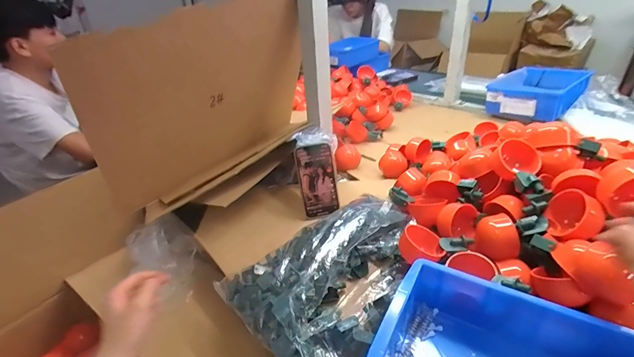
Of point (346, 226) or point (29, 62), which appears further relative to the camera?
point (29, 62)

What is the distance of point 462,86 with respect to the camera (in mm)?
1164

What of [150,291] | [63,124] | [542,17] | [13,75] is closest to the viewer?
[150,291]

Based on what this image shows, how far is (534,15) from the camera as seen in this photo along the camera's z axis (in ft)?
7.251

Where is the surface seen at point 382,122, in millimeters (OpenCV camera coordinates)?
(200, -172, 996)

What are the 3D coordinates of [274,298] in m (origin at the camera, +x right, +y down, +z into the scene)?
(-0.058, 0.166, 0.449)

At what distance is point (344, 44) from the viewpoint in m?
1.457

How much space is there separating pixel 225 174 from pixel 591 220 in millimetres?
564

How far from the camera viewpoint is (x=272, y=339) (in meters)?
0.410

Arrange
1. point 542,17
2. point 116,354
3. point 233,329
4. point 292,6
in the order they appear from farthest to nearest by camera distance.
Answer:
point 542,17, point 292,6, point 233,329, point 116,354

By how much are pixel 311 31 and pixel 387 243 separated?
0.420m

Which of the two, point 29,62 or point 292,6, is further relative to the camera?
point 29,62

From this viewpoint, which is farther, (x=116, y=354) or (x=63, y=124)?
(x=63, y=124)

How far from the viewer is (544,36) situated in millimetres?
2045

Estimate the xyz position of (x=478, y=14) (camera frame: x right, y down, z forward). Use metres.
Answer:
(0.516, -0.523, 1.042)

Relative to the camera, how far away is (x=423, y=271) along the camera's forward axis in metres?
0.431

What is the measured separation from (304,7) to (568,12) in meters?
2.445

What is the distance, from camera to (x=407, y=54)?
260.6 centimetres

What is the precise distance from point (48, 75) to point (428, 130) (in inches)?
49.87

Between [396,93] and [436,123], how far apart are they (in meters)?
0.189

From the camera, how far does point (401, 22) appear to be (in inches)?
103.34

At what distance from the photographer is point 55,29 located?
105.7cm

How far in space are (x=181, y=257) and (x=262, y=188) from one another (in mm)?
214
